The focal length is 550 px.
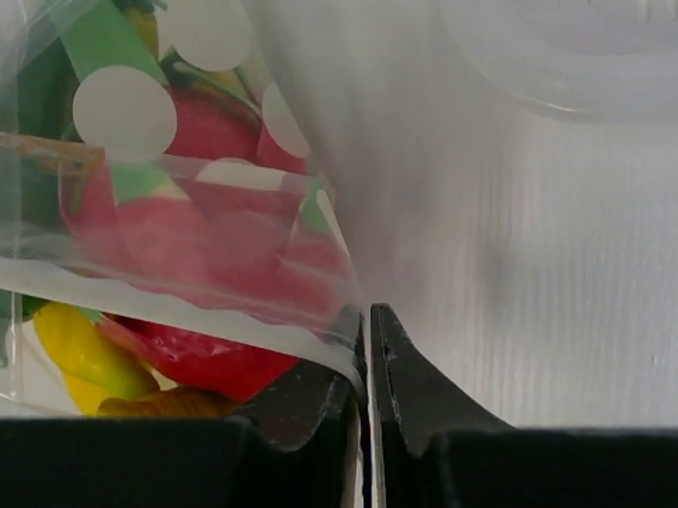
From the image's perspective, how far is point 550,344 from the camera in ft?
0.71

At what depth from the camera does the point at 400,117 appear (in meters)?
0.24

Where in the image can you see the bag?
(142, 164)

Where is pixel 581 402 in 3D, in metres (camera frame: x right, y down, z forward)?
(0.096, 0.059, 0.212)

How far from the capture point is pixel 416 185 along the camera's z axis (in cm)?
23.7

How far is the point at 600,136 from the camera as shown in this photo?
0.20 m

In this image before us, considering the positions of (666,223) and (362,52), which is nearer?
(666,223)

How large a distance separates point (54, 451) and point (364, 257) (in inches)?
8.58

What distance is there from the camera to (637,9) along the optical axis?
19.2 cm

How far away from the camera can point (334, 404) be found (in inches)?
3.27

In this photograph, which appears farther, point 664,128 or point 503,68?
point 503,68

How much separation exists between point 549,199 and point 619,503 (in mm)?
197

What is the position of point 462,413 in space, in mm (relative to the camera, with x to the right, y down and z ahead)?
(18, 23, 78)

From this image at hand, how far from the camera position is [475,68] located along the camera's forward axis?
0.727ft

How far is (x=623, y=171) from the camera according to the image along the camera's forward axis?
0.20m

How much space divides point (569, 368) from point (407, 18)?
161mm

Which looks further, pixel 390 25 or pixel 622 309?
pixel 390 25
